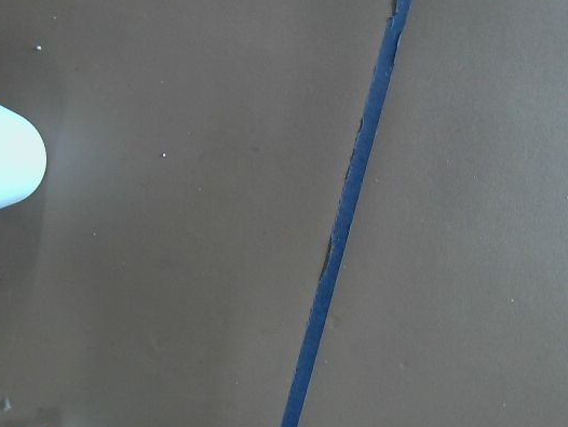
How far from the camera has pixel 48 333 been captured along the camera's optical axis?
31.1 centimetres

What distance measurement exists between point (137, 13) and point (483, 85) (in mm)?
210

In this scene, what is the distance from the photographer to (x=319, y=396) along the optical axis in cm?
31.0

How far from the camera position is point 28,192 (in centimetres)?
29.4

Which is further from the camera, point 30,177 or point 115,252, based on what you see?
point 115,252

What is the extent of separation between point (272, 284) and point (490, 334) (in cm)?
13.4

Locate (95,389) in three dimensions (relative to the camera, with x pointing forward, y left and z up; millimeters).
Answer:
(313, 119, -111)

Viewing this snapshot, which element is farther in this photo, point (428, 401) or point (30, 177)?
point (428, 401)

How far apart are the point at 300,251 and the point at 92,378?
0.508 ft

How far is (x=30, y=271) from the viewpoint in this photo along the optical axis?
1.013 feet

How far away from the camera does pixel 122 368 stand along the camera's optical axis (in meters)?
0.312

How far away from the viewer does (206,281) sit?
30.7 centimetres

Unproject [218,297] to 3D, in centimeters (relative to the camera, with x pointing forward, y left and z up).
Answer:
(30.8, 4.0, -5.2)

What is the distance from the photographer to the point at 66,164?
304mm

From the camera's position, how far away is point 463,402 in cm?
30.9

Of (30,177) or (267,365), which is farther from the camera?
(267,365)

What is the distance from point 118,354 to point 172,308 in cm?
4.5

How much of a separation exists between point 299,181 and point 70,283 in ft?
0.514

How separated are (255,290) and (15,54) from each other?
0.679 ft

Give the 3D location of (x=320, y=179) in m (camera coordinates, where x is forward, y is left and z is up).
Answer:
(0.302, -0.022, 0.020)

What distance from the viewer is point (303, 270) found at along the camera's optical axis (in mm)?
306
